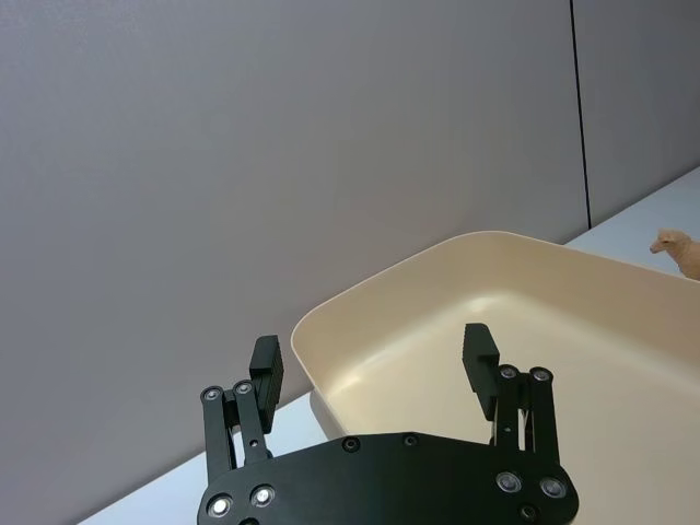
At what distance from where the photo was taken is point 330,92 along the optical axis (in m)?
0.367

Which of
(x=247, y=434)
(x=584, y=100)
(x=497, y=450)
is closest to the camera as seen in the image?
(x=497, y=450)

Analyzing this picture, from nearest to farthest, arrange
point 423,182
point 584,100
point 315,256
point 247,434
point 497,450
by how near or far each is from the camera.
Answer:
point 497,450, point 247,434, point 315,256, point 423,182, point 584,100

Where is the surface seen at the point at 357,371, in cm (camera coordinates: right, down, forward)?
(0.5, 10.9, 40.7)

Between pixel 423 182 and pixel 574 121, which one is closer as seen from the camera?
pixel 423 182

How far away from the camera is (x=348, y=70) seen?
0.370 metres

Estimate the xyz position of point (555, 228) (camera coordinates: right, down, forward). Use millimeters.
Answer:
(258, -36, 545)

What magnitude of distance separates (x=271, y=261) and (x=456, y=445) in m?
0.281

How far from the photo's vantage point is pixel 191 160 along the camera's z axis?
0.328 metres

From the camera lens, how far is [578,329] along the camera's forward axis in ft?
1.238

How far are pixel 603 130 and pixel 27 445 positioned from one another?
670mm

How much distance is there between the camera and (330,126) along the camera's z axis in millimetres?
375

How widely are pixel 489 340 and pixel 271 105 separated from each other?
262 mm

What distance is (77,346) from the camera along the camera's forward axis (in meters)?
0.318

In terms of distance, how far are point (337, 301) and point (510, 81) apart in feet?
0.983

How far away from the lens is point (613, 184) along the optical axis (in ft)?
1.888

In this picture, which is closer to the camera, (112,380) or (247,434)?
(247,434)

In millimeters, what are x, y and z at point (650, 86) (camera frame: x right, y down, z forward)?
(389, -221, 557)

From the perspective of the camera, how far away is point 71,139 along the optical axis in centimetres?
28.8

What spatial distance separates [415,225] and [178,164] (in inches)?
9.14

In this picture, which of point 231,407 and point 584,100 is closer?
point 231,407

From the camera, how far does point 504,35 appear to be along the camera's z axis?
0.439 meters

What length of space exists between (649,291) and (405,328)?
8.29 inches
